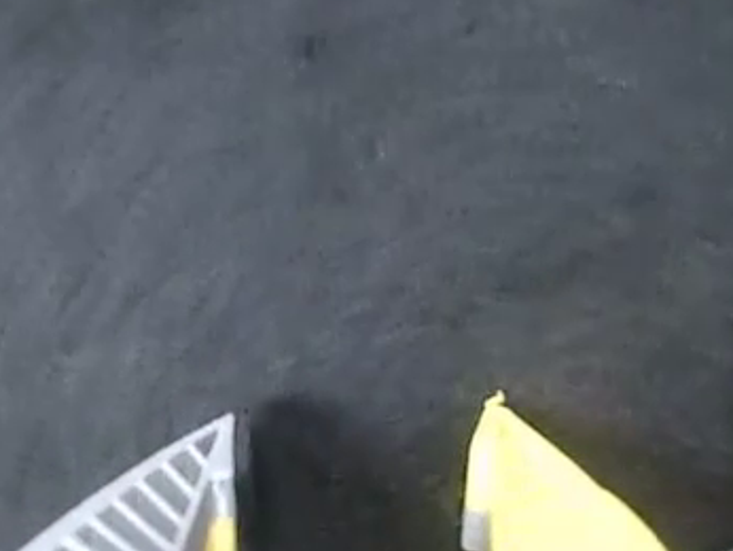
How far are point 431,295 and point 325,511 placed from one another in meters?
0.031

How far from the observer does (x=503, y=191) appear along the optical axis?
0.119m

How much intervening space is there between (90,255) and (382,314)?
1.48 inches

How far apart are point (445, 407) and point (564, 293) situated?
0.020 meters

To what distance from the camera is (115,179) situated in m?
0.118

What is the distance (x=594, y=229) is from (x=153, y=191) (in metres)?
0.054

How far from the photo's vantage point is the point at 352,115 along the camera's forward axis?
118mm

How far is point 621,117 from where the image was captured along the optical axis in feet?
0.388

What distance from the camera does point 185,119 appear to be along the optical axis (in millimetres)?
118

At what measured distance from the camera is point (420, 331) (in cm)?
12.1

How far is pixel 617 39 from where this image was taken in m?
0.117

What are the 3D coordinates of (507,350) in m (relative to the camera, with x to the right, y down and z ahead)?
(0.017, 0.009, 0.121)

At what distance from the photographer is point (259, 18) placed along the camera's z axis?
116 mm

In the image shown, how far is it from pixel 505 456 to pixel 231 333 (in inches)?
1.44

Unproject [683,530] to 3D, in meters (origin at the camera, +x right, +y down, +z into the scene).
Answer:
(0.040, 0.032, 0.124)

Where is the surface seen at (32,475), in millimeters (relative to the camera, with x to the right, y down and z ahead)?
(-43, 26, 123)

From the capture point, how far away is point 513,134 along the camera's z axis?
0.118 meters
